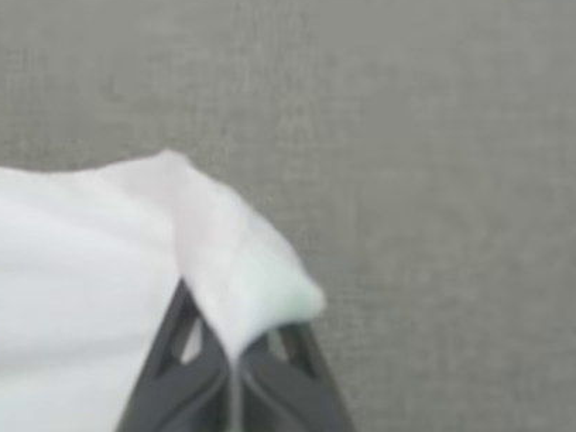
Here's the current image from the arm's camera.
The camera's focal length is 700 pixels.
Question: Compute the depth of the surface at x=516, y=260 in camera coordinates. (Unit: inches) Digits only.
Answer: 9.5

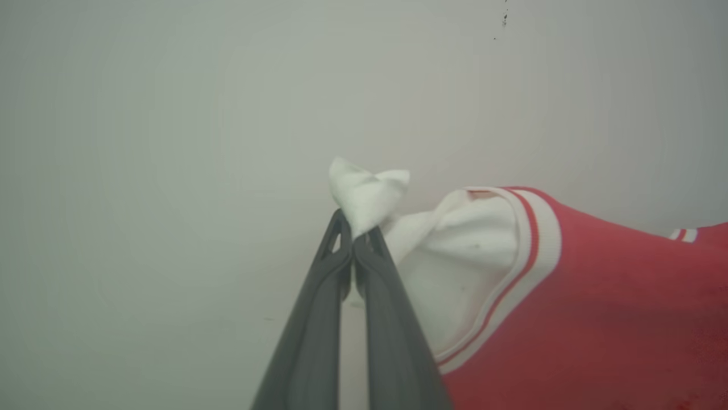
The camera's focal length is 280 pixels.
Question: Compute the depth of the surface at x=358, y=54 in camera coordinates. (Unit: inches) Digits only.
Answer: 9.1

